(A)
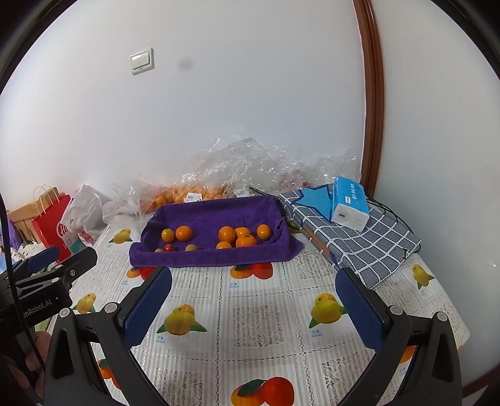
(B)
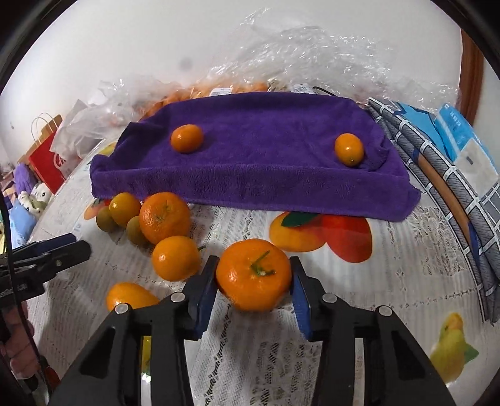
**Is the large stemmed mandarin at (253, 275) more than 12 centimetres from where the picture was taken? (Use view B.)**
No

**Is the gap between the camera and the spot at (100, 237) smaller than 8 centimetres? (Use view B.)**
No

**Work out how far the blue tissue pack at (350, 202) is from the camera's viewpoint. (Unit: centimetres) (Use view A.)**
It's roughly 40.7 centimetres from the lens.

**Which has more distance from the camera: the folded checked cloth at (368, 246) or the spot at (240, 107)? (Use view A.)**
Farther: the spot at (240, 107)

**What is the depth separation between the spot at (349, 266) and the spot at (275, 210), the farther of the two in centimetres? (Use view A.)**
The gap is 17.4 centimetres.

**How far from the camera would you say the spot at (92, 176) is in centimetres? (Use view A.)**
61.4 centimetres or so.

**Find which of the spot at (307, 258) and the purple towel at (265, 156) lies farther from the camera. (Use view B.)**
The purple towel at (265, 156) is farther.

